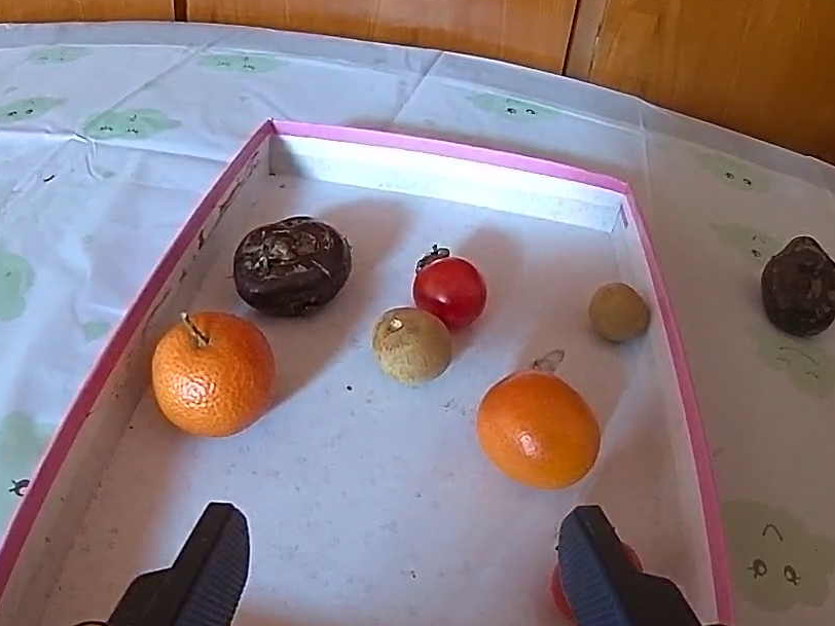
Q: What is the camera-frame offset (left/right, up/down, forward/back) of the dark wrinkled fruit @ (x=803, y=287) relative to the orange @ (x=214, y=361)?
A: 26.2 centimeters right; 3.5 centimeters up; 9.8 centimeters forward.
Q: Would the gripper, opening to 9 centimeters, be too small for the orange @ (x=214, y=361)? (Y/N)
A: N.
